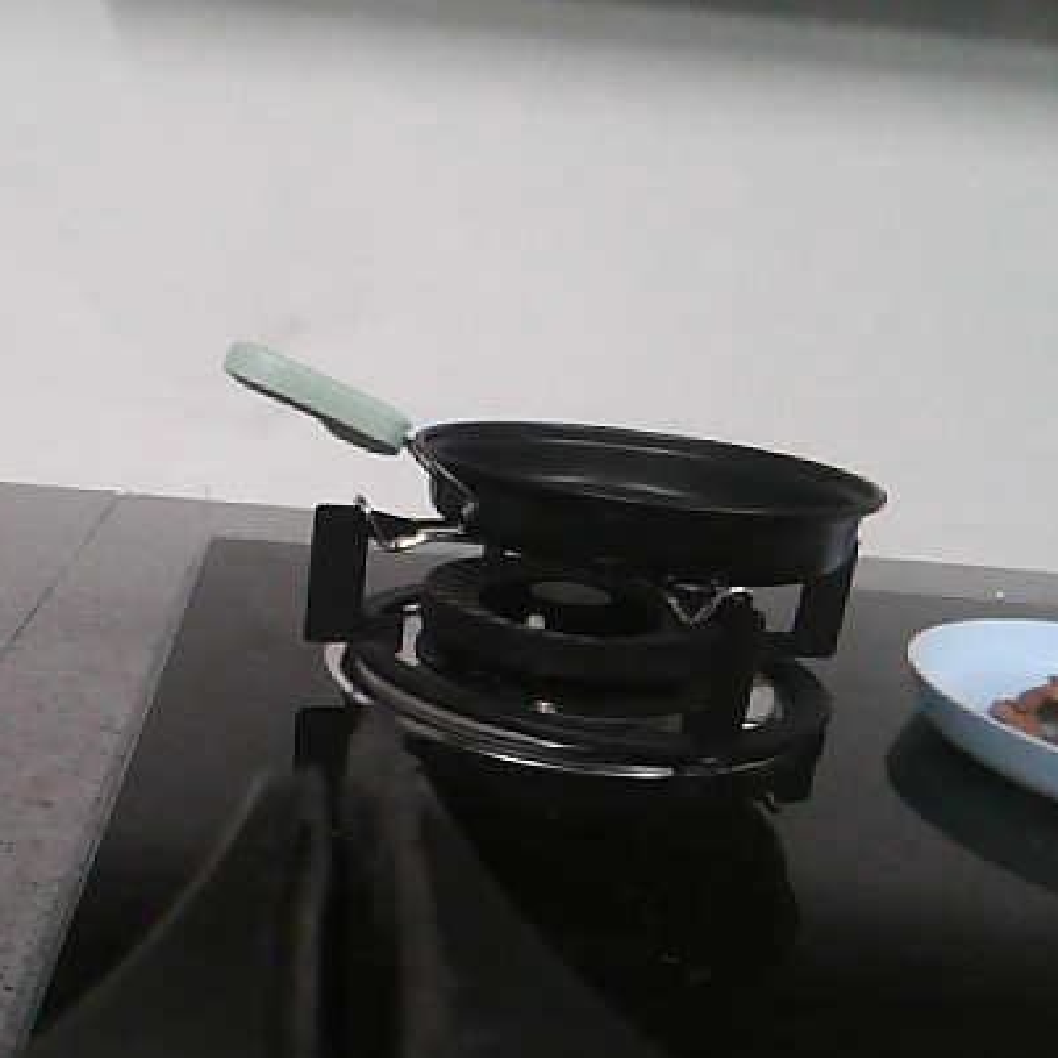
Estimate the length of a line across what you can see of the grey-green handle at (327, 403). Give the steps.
True size ≈ 6.2 cm
Edges: (231, 355), (407, 443)
Size in the image = √((407 − 231)² + (443 − 355)²) = 197 px
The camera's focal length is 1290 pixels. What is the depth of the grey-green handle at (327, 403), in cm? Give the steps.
Distance = focal length × true size ÷ size in the image = 1290 × 6.2 ÷ 197 = 40.6 cm
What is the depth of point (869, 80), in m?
0.684
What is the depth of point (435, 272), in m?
0.711
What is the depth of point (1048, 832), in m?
0.397
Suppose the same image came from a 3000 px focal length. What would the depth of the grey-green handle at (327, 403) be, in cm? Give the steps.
Distance = focal length × true size ÷ size in the image = 3000 × 6.2 ÷ 197 = 94.4 cm
